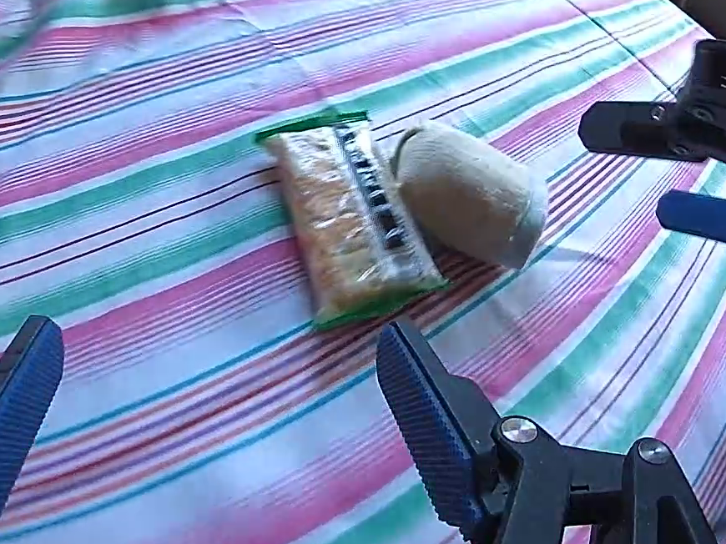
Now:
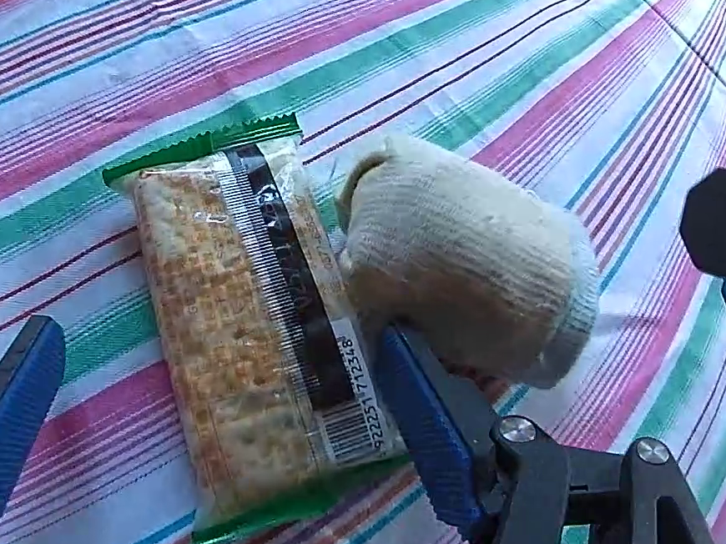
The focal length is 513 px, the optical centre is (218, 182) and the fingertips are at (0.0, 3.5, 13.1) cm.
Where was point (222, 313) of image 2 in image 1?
[331, 202]
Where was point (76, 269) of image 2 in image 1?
[233, 187]
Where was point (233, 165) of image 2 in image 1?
[333, 132]
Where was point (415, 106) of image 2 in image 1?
[441, 117]
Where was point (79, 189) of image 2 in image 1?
[233, 145]
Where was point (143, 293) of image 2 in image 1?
[278, 201]
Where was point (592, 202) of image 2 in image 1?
[563, 183]
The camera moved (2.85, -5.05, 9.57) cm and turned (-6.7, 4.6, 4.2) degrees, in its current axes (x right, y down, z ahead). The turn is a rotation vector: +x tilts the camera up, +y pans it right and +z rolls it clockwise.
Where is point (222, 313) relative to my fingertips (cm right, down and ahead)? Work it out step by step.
Same point in image 1: (331, 202)
Lens distortion: small
Corrected for the turn = (331, 202) rotated by (6.7, -4.6, -4.2) degrees = (288, 135)
Shift in y = 135 − 313 = -178 px
Pixels from centre = 135 − 182 = -47 px
Depth = (focal length × move down − pixels from centre × move ahead) / shift = (513 × (-5.05) − (-47) × 9.57) / (-178) = (-2590.65 − (-449.79)) / (-178) = -2140.86 / (-178) = 12.0 cm
Right of the camera = (x − centre x) × depth / focal length = (222 − 218) × 12.0 / 513 = 0.1 cm
Down from the camera = (y − centre y) × depth / focal length = (313 − 182) × 12.0 / 513 = 3.1 cm
From the fingertips = (right, down, depth) − fingertips = (0.1, 3.1, 12.0) − (0.0, 3.5, 13.1) = (0.1, -0.4, -1.1) cm
Between the fingers? yes
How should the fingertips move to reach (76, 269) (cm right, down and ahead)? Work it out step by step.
Same point in image 1: (233, 187)
Lens distortion: small
Corrected for the turn = (233, 187) rotated by (6.7, -4.6, -4.2) degrees = (190, 127)
Shift in y = 127 − 269 = -142 px
Pixels from centre = 127 − 182 = -55 px
Depth = (focal length × move down − pixels from centre × move ahead) / shift = (513 × (-5.05) − (-55) × 9.57) / (-142) = (-2590.65 − (-526.35)) / (-142) = -2064.3 / (-142) = 14.5 cm
Right of the camera ≈ -4.2 cm
Down from the camera ≈ 2.5 cm
From the fingertips = (right, down, depth) − fingertips = (-4.2, 2.5, 14.5) − (0.0, 3.5, 13.1) = (-4.2, -1.0, 1.4) cm
Between the fingers? no
